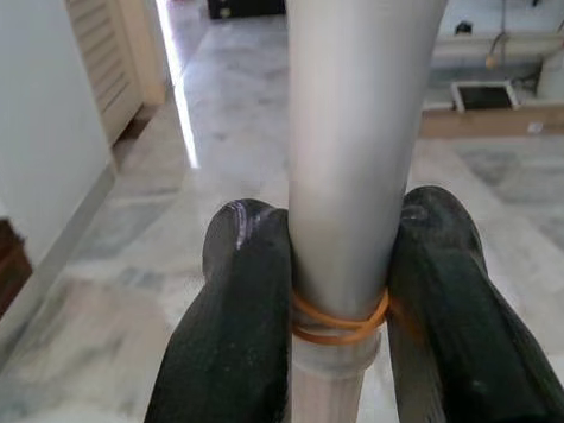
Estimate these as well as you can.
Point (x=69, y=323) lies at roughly 117.9 centimeters from the camera.
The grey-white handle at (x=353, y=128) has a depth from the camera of 6.9 centimeters.
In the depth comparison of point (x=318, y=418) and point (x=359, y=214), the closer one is point (x=359, y=214).
